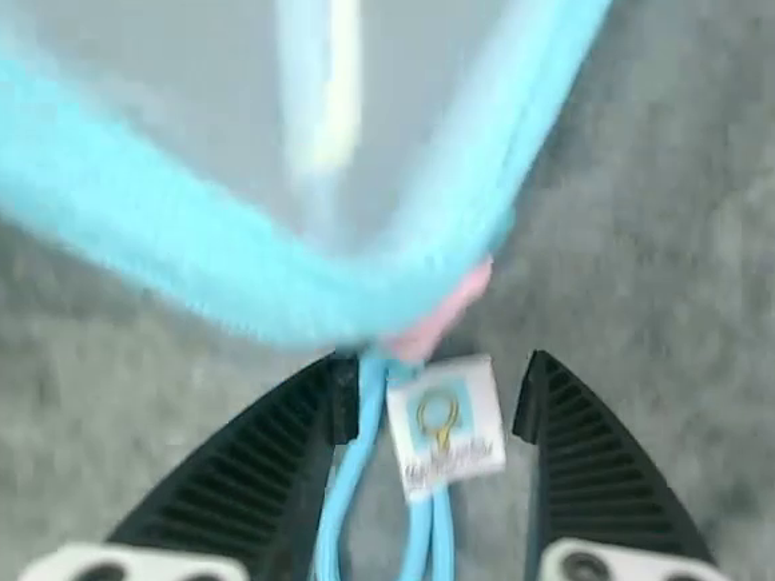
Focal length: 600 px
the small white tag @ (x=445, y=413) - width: 0.029 meters.
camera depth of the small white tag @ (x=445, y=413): 0.157 meters.
